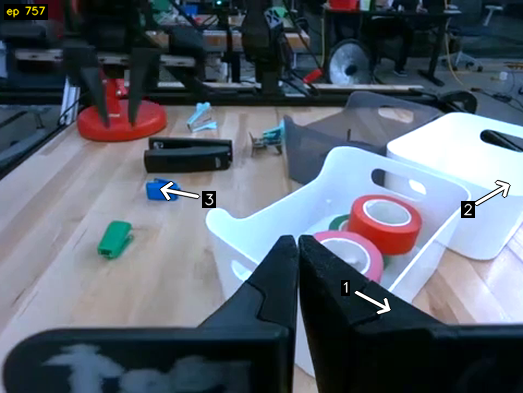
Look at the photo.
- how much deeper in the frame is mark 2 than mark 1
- 372 mm
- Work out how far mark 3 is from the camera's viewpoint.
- 424 mm
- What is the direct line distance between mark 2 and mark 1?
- 472 mm
